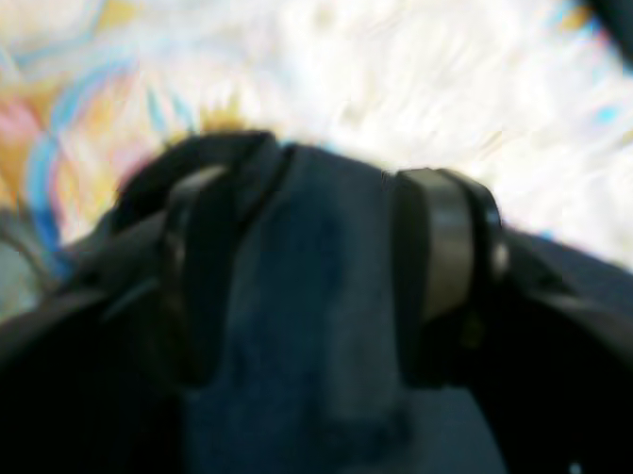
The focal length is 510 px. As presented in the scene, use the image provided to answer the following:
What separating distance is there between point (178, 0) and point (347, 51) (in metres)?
0.055

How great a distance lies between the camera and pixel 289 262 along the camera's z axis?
14.7 cm

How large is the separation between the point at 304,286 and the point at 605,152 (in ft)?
0.466

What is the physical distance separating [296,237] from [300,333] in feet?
0.090

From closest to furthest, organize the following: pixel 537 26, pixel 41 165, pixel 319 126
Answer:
pixel 41 165, pixel 319 126, pixel 537 26

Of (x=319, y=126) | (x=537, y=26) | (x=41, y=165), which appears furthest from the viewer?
(x=537, y=26)

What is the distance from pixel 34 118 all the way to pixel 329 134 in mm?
85

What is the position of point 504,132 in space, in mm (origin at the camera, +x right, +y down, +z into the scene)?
(70, -39, 189)

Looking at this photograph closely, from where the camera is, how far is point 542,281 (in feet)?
0.272

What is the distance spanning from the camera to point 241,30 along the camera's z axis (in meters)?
0.160

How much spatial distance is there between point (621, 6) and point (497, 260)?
0.193 m

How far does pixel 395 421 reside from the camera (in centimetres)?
16.0

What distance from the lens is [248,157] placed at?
0.506 feet

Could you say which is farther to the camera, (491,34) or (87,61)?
(491,34)

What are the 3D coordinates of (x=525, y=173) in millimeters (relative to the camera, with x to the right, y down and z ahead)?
(79, -24, 190)

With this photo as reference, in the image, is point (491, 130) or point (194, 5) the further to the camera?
point (491, 130)

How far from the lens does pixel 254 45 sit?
0.528ft

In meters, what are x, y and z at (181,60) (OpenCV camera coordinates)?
(-0.040, -0.052, 0.153)

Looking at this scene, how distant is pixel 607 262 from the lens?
200 millimetres

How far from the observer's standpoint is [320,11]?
16.9cm

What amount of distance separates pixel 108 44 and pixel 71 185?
4.2cm

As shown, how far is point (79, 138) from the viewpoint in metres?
0.142

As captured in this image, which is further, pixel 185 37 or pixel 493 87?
pixel 493 87
